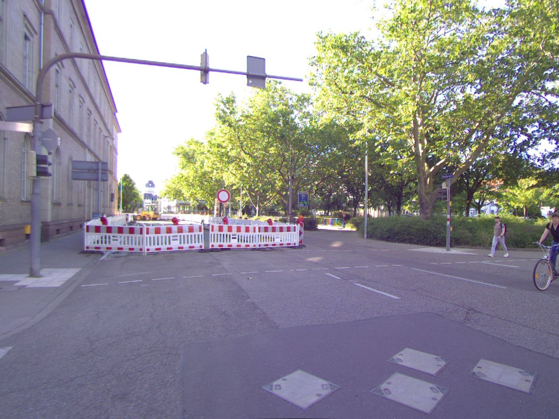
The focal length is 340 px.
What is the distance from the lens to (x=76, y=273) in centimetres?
923

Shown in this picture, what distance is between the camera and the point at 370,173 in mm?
36419

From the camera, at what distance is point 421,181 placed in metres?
19.3

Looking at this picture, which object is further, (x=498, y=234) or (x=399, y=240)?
(x=399, y=240)

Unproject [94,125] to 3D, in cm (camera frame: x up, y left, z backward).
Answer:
(700, 1613, -3106)

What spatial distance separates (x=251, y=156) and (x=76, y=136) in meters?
14.5

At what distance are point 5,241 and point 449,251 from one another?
58.0ft

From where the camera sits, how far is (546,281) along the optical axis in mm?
7761

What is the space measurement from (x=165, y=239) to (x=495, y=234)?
17253mm

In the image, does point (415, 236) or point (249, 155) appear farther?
point (249, 155)

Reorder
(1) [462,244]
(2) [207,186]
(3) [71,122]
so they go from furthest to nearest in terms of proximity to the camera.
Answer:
1. (2) [207,186]
2. (3) [71,122]
3. (1) [462,244]

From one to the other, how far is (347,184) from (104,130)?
95.4 feet

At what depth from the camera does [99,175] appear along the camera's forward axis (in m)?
20.6

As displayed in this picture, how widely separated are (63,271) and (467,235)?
17044 mm

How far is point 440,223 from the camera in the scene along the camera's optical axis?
18111mm

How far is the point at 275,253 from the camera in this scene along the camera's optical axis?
1313cm

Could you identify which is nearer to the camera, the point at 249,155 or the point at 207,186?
the point at 249,155

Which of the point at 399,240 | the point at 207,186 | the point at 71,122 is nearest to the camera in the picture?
the point at 399,240

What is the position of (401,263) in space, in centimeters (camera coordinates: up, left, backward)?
(-167, -393, -1081)

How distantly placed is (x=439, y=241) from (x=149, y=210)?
54.9 metres

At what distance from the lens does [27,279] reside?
8207mm

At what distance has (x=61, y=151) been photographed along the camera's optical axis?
19.4 meters

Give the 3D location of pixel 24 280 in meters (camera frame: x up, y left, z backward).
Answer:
(-1.55, 5.80, -8.18)
